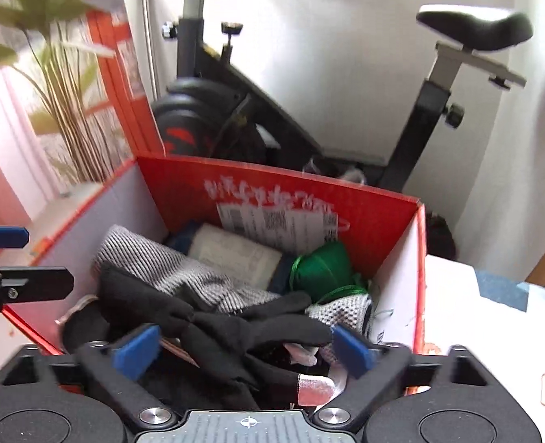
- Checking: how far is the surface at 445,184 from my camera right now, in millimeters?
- 939 millimeters.
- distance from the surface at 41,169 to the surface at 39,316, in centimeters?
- 39.1 centimeters.
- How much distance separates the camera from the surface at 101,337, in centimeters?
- 21.5 centimeters.
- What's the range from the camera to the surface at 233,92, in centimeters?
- 71.7 centimeters.
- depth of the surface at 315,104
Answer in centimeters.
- 95.9 centimeters.
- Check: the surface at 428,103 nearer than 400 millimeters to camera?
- No.
